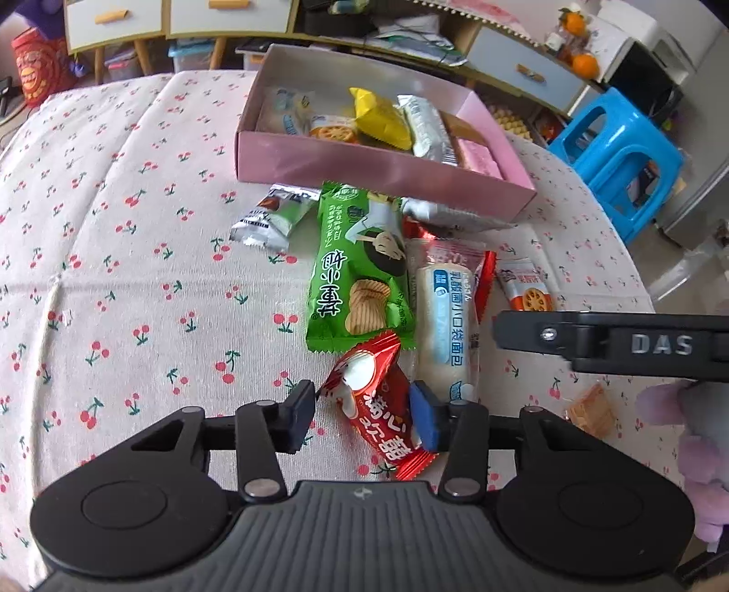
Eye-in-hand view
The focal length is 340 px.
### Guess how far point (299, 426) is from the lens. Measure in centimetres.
10.8 cm

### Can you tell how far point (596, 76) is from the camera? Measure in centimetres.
76.7 cm

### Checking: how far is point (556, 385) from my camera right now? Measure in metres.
0.220 m

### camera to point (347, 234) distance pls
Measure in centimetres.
17.4 cm

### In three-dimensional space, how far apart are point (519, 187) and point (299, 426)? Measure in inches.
10.0 in

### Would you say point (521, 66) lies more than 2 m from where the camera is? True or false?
false

